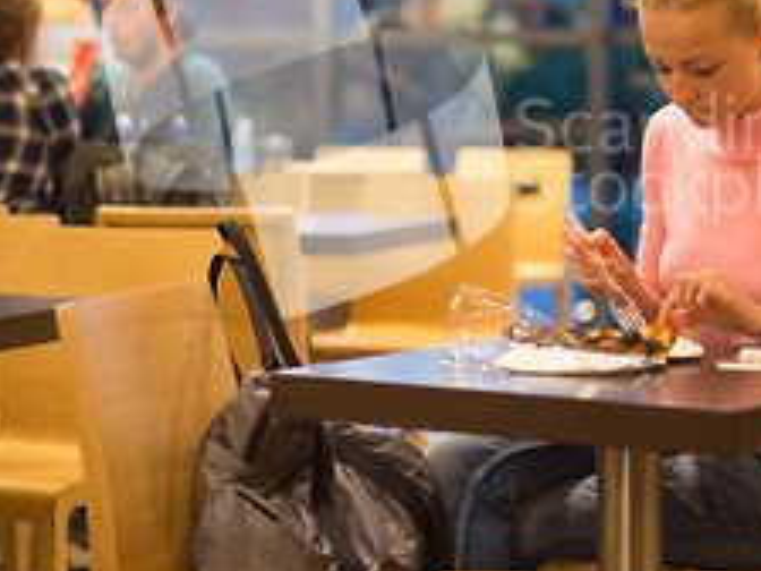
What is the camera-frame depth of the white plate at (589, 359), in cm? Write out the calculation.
Edge pixels: (497, 357), (653, 368)
True size across the line of sight ≈ 17.3 cm
Size in pixels = √((653 − 497)² + (368 − 357)²) = 156 px
Focal length ≈ 1790 px
Distance from the camera = focal length × true size / size in pixels = 1790 × 17.3 / 156 = 198.5 cm
